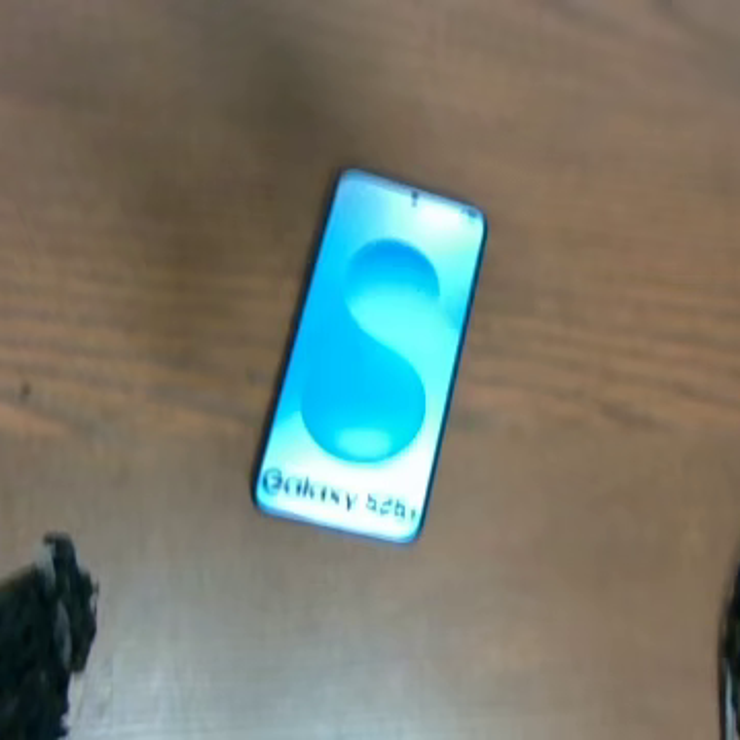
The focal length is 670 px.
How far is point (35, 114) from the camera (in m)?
0.283
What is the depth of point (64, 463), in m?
0.267
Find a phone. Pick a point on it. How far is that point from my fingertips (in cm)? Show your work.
Where the fingertips would meet: at (408, 606), depth ≈ 9.5 cm
Phone: at (352, 442), depth ≈ 28.9 cm
Ahead = object depth - fingertip depth = 28.9 - 9.5 = 19.4 cm
Right of the fingertips ≈ -2.6 cm
Down from the fingertips ≈ -0.2 cm
Total distance = sqrt(ahead^2 + right^2 + down^2) = sqrt(19.4^2 + (-2.6)^2 + (-0.2)^2) = 19.6 cm
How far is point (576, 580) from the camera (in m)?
0.315
